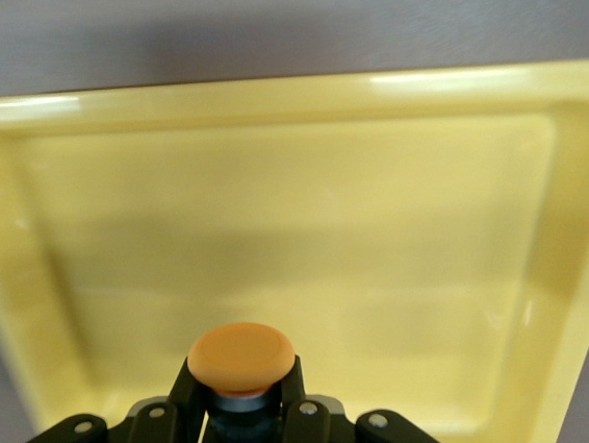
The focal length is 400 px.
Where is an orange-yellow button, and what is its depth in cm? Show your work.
Position in the image: (237, 357)
Opposite edges: (188, 357), (295, 357)
Size in the image = 295 - 188 = 107 px
True size ≈ 3.9 cm
Distance = focal length · true size / size in the image = 400 · 3.9 / 107 = 14.6 cm
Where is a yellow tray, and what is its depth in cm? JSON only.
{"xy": [402, 219], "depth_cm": 21.4}
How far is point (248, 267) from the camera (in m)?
0.236
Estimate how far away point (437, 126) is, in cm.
19.3
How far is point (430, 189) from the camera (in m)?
0.206
